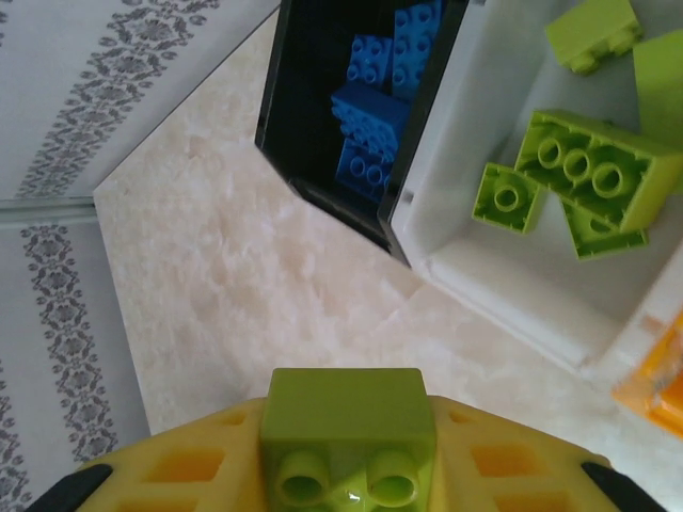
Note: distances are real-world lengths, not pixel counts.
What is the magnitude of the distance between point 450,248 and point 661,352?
0.404ft

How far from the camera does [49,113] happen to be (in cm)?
44.7

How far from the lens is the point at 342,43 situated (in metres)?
0.27

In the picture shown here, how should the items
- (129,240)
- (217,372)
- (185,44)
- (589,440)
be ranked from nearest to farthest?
(589,440), (185,44), (217,372), (129,240)

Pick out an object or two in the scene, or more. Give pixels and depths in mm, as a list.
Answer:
- lime brick (347,427): 76 mm
- white bin (512,293): 224 mm
- black bin (280,96): 265 mm

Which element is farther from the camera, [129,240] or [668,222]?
[129,240]

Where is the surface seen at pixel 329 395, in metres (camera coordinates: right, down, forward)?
(-0.002, 0.027, 0.083)

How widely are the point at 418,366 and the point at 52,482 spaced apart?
697 millimetres

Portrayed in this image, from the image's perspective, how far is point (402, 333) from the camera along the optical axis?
32.3 cm

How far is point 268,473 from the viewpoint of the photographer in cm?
7.8

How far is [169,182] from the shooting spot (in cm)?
53.4

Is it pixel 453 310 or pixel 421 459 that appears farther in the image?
pixel 453 310

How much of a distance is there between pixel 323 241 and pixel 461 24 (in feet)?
0.71

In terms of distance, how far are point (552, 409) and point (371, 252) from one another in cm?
16.2

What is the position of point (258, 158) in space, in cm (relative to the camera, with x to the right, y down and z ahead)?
(-8.0, -9.9, 40.5)

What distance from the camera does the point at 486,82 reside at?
0.19 m

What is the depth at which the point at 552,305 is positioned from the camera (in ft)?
0.73

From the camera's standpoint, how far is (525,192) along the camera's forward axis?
0.23m
